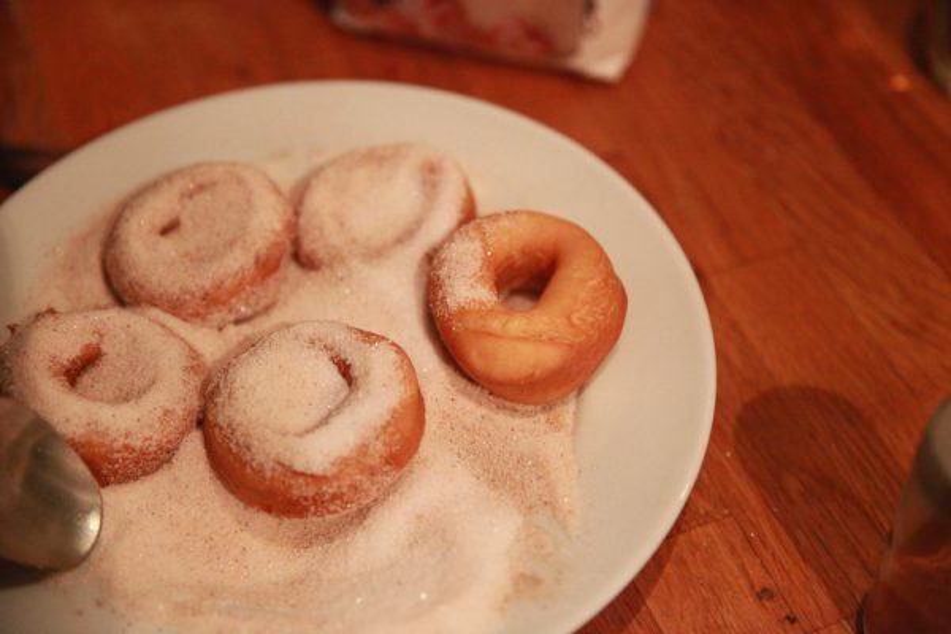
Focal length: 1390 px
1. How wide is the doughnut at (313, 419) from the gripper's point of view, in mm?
75 mm.
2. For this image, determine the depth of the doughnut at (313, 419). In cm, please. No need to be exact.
48 cm.
